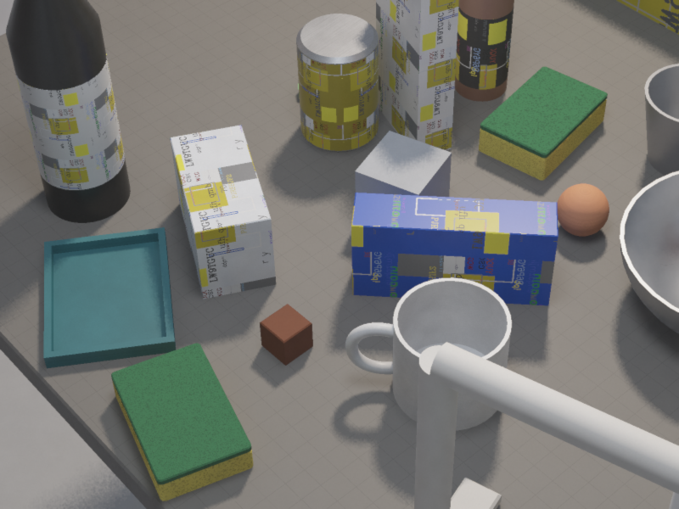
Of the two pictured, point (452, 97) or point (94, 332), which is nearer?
point (94, 332)

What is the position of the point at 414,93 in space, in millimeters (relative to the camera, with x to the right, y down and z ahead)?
(67, -144, 1183)

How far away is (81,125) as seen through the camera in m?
1.104

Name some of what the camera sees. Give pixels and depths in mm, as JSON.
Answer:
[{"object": "sponge", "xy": [182, 422], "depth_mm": 988}, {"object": "box", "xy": [453, 244], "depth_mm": 1057}]

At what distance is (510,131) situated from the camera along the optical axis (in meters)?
1.205

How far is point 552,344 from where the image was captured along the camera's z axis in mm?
1069

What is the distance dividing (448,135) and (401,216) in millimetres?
192

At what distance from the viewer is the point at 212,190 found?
1091 mm

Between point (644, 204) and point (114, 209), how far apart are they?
0.463 metres

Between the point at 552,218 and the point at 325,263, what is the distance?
204 mm

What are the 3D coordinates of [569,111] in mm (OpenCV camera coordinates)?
(213, -132, 1223)

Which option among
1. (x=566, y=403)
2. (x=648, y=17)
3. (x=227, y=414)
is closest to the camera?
(x=566, y=403)

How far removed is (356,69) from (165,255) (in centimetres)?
23.6

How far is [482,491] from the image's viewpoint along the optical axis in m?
0.957

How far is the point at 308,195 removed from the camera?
47.23 inches

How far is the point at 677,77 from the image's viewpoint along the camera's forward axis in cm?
120.7

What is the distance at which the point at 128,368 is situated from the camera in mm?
1025

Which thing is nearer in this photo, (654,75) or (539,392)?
(539,392)
